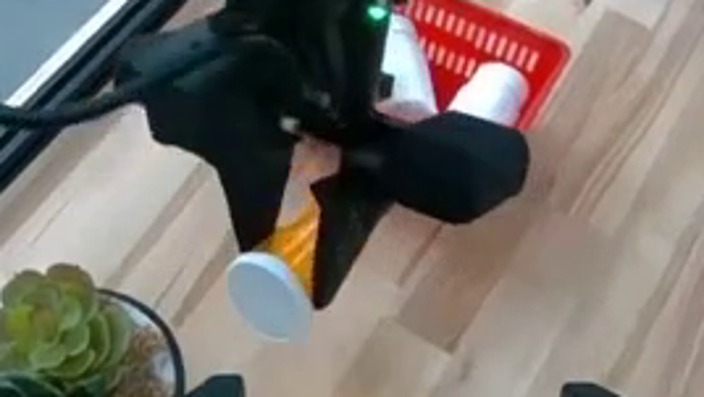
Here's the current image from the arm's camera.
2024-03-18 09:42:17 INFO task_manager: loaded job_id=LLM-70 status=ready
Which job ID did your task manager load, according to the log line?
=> The task manager loaded job ID LLM-70.
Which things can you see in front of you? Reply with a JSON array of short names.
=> ["black robot gripper", "orange bottle with white cap", "red plastic basket", "white cylindrical containers", "green succulent plant", "wooden surface"]
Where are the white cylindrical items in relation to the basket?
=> The white cylindrical items are in the red basket.
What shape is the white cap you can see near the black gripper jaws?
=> The white cap is round, like a flat disc.
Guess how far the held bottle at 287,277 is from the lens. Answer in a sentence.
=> Its depth is about 380 mm.
